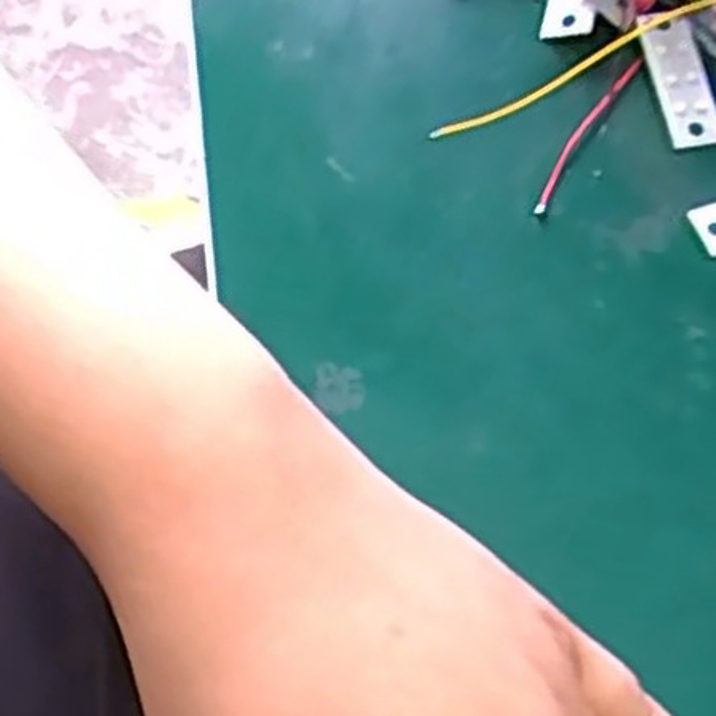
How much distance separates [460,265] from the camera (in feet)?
1.17

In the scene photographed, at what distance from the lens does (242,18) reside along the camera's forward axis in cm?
39.5

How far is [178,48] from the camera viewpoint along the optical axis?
4.404ft

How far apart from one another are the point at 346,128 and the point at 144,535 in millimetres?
175

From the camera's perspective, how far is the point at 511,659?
0.25 m

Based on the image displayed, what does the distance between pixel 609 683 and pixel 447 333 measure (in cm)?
11.1

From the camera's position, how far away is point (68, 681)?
1.485 ft

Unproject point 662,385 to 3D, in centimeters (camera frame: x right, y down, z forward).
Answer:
(8.4, 0.8, 34.6)

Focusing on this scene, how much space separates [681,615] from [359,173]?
0.510 ft

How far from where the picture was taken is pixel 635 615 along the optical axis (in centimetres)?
32.2

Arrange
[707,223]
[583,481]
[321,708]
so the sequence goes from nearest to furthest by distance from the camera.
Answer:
[321,708] < [583,481] < [707,223]

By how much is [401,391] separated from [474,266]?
0.147ft

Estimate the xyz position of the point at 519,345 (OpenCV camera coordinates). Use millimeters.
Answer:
(45, -3, 348)

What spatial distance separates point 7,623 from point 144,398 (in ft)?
0.80

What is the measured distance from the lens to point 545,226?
14.35 inches

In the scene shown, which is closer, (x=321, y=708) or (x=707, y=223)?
(x=321, y=708)

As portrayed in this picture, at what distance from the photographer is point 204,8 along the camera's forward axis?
397mm

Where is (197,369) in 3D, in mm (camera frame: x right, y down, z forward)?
(-33, 2, 249)

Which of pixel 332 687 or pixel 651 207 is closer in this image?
pixel 332 687

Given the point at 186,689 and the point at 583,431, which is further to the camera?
the point at 583,431

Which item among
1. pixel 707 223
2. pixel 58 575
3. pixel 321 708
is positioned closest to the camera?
pixel 321 708

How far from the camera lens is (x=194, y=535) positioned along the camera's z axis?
0.774 feet

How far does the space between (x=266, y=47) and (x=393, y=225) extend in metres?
0.08
